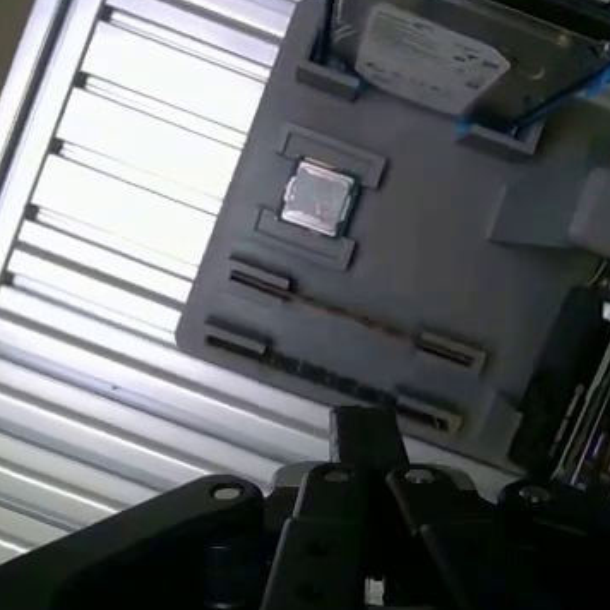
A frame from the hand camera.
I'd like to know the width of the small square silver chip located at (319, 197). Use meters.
0.035
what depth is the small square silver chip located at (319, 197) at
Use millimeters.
358
